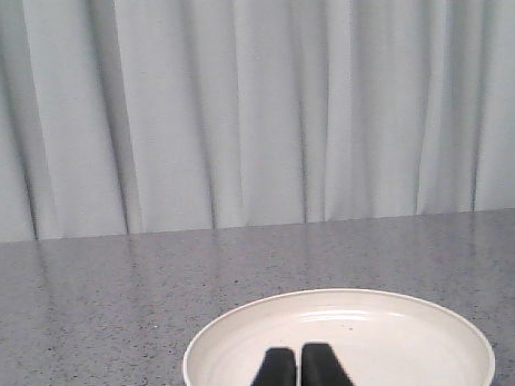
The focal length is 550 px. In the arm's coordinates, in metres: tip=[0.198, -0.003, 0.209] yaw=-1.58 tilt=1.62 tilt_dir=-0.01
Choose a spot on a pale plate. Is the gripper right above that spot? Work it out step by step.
Pale plate: pixel (421, 364)
Going straight down, the gripper lands: below the picture
Gap right in the picture ≈ 0.082 m
Gap up in the picture ≈ 0.223 m
Picture right, in the arm's axes = (cos(yaw), sin(yaw)) = (cos(-1.58), sin(-1.58)) = (-0.009, -1.000)
Picture up, in the arm's axes = (-sin(yaw), cos(yaw)) = (1.000, -0.009)
Move = gap right × picture right + gap up × picture up = 0.082 × (-0.009, -1.000) + 0.223 × (1.000, -0.009) = (0.222, -0.084) m
Target = tip + move = (0.198, -0.003) + (0.222, -0.084) = (0.420, -0.087) m
Distance to move = √(0.222² + (-0.084)²) = 0.237 m
Lined up (within 0.02 m)? 0.237 ≥ 0.02, so no
